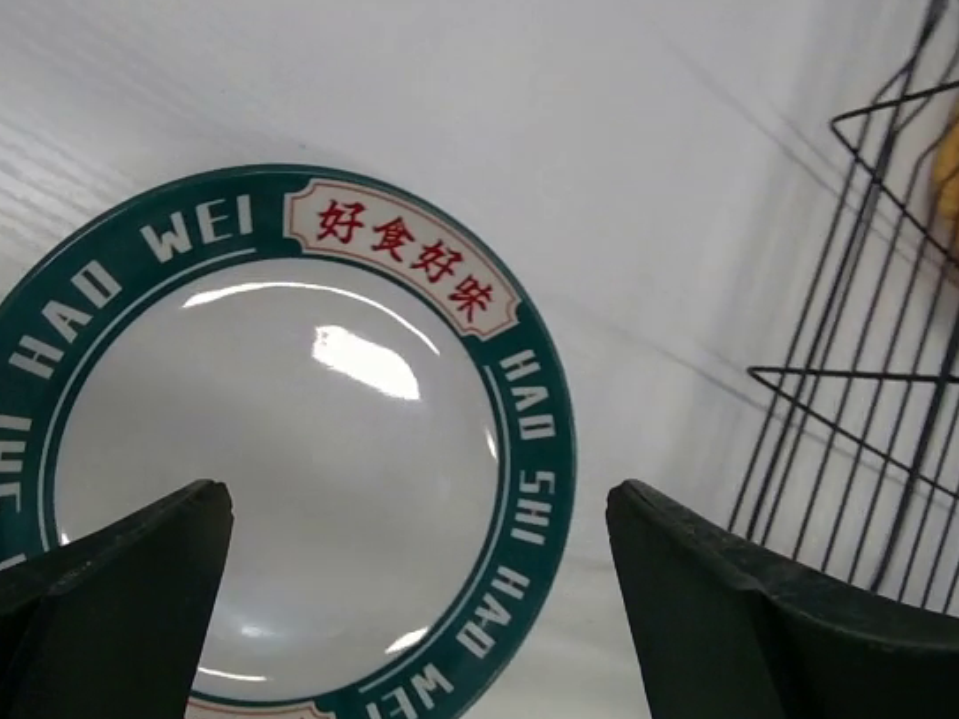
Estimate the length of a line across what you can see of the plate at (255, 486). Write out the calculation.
Physical size ≈ 19.8 cm
Edge pixels: (42, 258), (493, 681)
Apparent size = √((493 − 42)² + (681 − 258)²) = 618 px
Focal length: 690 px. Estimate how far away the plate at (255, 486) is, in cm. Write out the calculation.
Depth = focal length × physical size / apparent size = 690 × 19.8 / 618 = 22.1 cm
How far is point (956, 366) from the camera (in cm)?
41.7
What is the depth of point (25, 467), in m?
0.184
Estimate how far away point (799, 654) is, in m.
0.072
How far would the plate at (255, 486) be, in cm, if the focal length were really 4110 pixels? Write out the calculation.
Depth = focal length × physical size / apparent size = 4110 × 19.8 / 618 = 131.7 cm
